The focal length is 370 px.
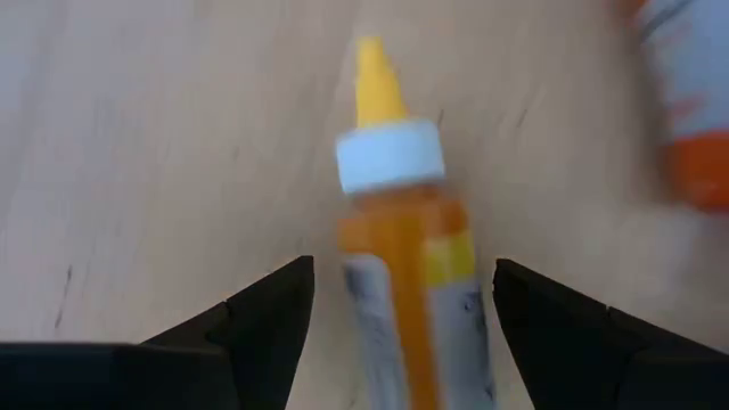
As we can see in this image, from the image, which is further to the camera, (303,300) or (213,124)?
(213,124)

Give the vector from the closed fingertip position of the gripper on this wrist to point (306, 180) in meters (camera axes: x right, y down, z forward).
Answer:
(-0.030, -0.028, 0.009)

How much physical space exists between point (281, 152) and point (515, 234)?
7.8 centimetres

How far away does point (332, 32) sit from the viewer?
117mm

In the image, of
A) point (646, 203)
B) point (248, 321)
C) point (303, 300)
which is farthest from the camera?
point (646, 203)

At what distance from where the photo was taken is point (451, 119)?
4.57 inches

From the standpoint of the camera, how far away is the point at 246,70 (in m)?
0.119

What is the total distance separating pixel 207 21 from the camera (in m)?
0.119

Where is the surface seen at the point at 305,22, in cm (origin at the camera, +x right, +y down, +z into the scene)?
(-2.0, -6.0, 11.8)

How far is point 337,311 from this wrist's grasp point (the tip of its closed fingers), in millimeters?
26

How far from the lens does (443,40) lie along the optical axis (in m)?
0.116

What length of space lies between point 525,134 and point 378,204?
5.7cm

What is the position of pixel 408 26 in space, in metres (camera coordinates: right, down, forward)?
(0.013, -0.058, 0.116)

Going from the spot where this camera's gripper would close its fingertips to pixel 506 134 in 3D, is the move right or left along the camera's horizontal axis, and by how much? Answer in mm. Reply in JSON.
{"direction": "right", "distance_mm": 33}

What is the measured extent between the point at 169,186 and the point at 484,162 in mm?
102

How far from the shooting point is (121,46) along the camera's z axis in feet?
0.396

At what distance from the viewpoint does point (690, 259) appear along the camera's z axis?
0.372ft

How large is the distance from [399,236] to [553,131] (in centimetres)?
6.5

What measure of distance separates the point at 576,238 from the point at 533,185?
0.85 inches

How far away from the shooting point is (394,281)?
0.292 feet

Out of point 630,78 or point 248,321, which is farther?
point 630,78

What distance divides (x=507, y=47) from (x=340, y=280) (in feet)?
0.297

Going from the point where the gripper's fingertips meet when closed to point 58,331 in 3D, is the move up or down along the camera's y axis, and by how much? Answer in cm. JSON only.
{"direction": "down", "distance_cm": 2.2}

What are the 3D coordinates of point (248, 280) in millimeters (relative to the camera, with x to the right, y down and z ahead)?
(-39, 23, 120)

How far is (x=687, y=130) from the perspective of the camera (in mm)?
91

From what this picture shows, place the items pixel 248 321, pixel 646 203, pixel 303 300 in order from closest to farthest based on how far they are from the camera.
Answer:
pixel 248 321 < pixel 303 300 < pixel 646 203

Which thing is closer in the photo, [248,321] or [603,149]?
[248,321]
